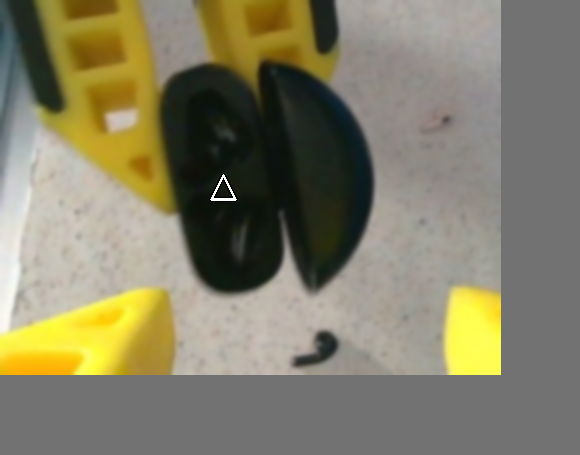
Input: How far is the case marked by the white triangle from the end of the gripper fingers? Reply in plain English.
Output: 3 cm, roughly.
